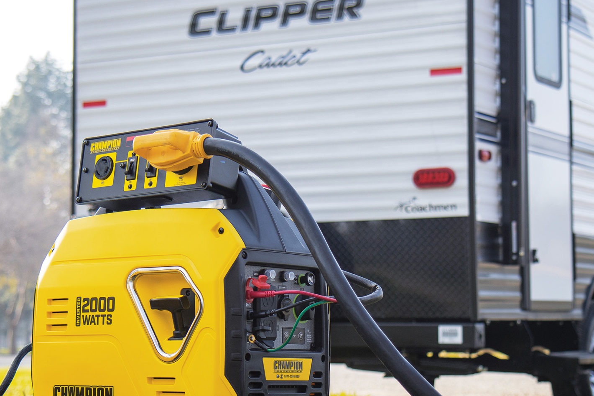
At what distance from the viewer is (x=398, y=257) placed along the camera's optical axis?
6040mm

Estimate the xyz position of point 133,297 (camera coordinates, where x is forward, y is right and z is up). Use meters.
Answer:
(3.98, -0.69, -0.42)

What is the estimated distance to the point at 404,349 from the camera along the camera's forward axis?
6.20 meters

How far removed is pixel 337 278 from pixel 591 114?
4.75m

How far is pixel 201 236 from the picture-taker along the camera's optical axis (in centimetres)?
383

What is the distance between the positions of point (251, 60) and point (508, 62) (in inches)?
68.2

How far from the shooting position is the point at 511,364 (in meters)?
7.05

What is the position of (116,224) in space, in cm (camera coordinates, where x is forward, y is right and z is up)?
(412, -79, -12)

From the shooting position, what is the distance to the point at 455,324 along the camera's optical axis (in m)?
5.93

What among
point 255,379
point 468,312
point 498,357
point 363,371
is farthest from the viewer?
point 363,371

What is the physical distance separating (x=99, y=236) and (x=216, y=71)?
2.67 m

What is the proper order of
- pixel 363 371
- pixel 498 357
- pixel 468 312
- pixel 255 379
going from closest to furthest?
pixel 255 379 → pixel 468 312 → pixel 498 357 → pixel 363 371

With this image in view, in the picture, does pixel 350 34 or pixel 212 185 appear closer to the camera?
pixel 212 185

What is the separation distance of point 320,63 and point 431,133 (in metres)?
0.89

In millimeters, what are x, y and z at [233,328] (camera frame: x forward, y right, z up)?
(3753, -253, -512)

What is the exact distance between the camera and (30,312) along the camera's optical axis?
5954 centimetres

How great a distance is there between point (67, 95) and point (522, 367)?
64.5 metres

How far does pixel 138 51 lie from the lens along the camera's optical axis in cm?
686

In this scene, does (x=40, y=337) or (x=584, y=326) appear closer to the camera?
(x=40, y=337)

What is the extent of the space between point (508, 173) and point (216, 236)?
10.0 feet

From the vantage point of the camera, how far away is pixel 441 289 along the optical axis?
5969 mm

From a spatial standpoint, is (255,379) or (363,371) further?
(363,371)

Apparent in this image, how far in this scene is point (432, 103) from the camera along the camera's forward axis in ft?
19.9
